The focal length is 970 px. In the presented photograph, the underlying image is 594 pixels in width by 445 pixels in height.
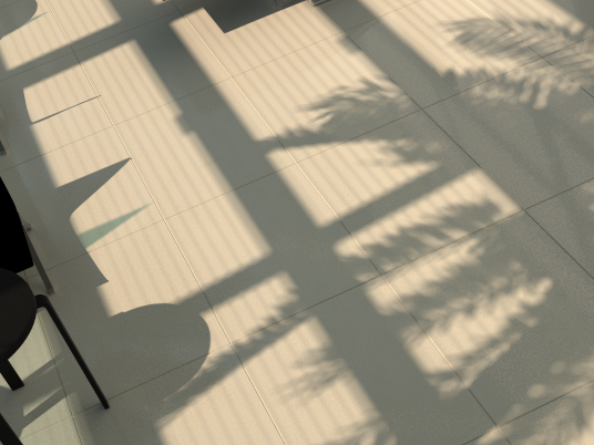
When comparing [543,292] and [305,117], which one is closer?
[543,292]

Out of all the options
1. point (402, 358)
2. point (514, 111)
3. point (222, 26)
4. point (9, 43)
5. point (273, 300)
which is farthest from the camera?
point (9, 43)

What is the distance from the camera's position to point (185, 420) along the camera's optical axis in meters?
4.36

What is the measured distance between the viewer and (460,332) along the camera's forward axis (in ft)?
14.5

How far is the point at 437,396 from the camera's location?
13.6ft

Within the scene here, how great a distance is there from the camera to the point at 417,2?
6774mm

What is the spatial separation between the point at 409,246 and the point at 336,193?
644mm

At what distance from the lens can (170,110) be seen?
6412 millimetres

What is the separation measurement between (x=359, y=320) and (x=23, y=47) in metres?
4.08

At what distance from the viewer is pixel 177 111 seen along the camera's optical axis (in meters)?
6.38

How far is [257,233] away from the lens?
208 inches

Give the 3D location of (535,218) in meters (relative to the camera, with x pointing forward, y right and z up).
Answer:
(4.89, 1.21, 0.02)

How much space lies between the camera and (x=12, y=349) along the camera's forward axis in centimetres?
384

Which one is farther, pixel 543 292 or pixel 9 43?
pixel 9 43

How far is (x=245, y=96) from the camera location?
20.8ft

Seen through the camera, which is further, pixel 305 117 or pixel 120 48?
pixel 120 48

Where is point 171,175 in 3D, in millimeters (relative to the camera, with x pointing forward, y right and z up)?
(5858, -738, 266)

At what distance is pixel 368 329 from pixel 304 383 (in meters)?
0.42

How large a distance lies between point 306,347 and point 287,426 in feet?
1.56

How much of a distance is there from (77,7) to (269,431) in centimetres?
468

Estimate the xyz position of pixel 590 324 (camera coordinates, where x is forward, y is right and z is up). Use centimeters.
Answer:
(427, 132, -46)

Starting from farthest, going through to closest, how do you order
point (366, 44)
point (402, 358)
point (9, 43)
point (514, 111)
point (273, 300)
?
point (9, 43), point (366, 44), point (514, 111), point (273, 300), point (402, 358)

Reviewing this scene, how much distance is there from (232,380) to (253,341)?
0.82ft
